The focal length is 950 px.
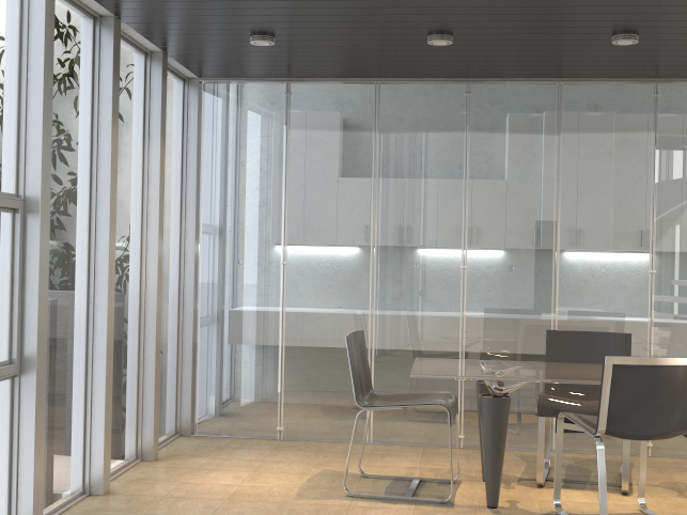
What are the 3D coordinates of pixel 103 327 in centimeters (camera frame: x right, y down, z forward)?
(-135, 39, 533)

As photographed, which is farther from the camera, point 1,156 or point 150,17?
point 150,17

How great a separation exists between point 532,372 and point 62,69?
306cm

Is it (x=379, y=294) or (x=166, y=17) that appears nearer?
(x=166, y=17)

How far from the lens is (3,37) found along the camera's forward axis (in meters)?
4.26

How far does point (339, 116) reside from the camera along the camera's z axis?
7.05 m

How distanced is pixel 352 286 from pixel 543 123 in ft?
6.03

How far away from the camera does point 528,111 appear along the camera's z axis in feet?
22.6

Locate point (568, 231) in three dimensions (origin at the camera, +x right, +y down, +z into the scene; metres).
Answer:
(1.64, -0.19, 6.88)

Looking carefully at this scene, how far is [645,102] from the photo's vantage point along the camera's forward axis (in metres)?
6.78

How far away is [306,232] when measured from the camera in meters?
7.05

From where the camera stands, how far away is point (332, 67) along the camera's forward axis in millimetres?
6611

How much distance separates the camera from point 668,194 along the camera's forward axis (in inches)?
266

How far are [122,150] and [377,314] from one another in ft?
7.49

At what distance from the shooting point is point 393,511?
514cm

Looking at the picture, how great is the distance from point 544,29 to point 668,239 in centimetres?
215

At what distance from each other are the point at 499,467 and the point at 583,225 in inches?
91.0

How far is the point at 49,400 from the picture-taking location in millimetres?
4848

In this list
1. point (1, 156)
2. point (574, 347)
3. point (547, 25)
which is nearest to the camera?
point (1, 156)

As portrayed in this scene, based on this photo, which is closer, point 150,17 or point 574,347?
point 150,17

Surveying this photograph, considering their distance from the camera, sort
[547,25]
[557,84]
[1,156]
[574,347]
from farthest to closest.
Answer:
1. [557,84]
2. [574,347]
3. [547,25]
4. [1,156]

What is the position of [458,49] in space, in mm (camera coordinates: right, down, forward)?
(725, -1306, 5957)

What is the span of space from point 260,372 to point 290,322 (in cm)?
44
